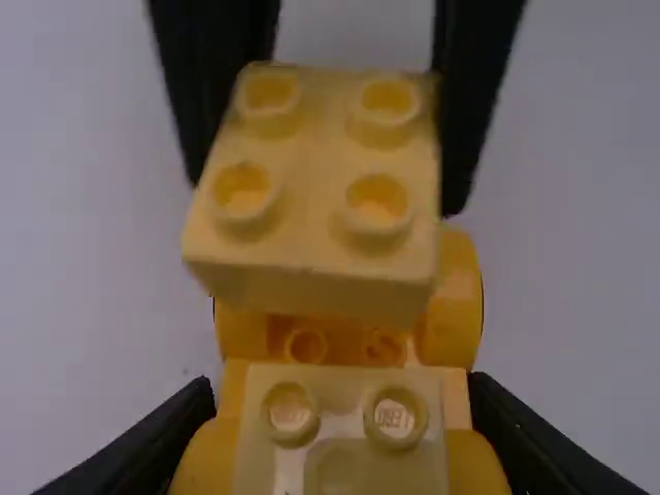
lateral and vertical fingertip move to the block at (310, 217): left by 4 mm, then up by 54 mm
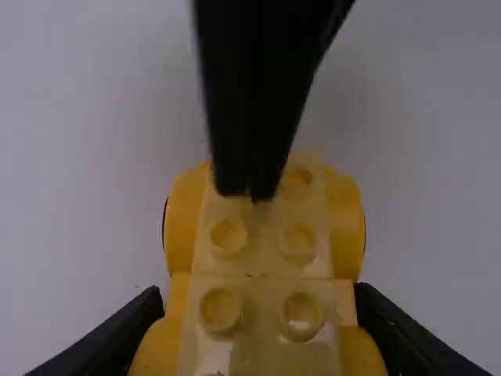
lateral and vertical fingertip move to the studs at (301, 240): right by 9 mm, then up by 34 mm
